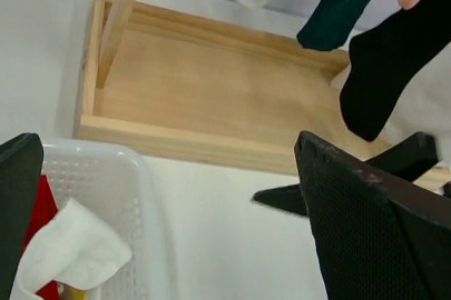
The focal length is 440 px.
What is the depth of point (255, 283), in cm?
51.3
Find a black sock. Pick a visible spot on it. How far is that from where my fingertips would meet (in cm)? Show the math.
Where the fingertips would meet: at (164, 143), depth ≈ 14.9 cm
Black sock: at (386, 53), depth ≈ 56.0 cm
Forward = object depth - fingertip depth = 56.0 - 14.9 = 41.1 cm
Right of the fingertips ≈ 29.1 cm
Down from the fingertips ≈ -6.2 cm
Straight-line distance = sqrt(forward^2 + right^2 + down^2) = sqrt(41.1^2 + 29.1^2 + (-6.2)^2) = 50.7 cm
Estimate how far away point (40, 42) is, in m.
0.631
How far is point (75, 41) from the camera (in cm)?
65.1
